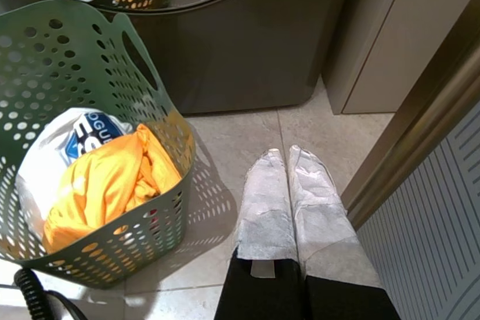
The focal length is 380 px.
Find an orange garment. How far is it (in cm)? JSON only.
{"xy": [122, 174], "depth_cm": 61.8}
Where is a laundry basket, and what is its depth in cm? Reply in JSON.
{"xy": [42, 59], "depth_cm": 63.1}
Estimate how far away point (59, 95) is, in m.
0.70
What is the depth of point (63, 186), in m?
0.61
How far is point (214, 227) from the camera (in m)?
0.76
